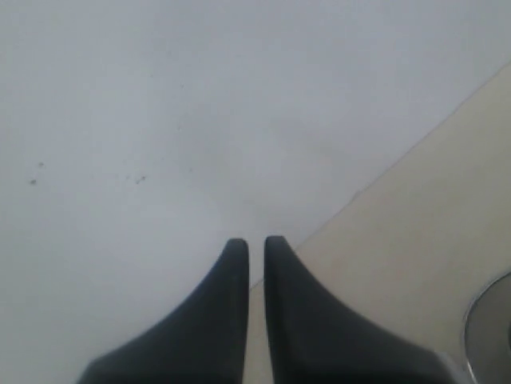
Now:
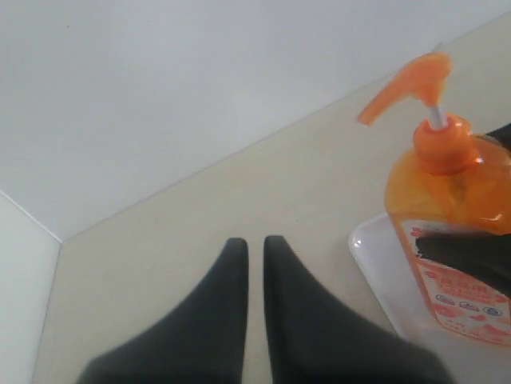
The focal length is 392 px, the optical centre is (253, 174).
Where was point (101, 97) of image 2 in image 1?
[34, 348]
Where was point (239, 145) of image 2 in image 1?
hidden
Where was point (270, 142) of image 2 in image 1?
hidden
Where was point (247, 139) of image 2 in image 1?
hidden
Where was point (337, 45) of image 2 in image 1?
[262, 229]
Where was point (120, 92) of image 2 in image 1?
[54, 337]
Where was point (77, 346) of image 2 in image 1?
out of view
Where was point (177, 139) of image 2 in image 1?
hidden
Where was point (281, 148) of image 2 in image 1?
hidden
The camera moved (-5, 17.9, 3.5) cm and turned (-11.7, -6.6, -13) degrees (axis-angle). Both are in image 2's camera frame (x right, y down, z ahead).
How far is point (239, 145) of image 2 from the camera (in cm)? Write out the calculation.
In image 1: hidden, so can't triangulate
Depth ≈ 74.1 cm
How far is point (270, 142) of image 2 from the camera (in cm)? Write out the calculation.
In image 1: hidden, so can't triangulate
Depth ≈ 74.5 cm
